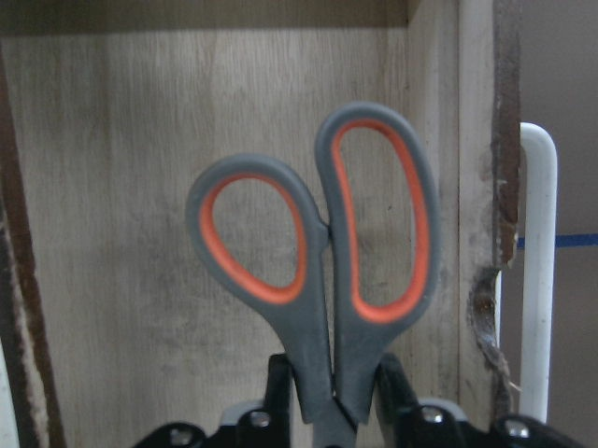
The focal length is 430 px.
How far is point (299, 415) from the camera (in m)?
0.187
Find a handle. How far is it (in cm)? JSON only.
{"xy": [366, 327], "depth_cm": 14.1}
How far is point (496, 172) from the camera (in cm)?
16.7
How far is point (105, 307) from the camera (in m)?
0.221
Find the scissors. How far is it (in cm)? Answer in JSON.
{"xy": [334, 401], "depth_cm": 14.6}
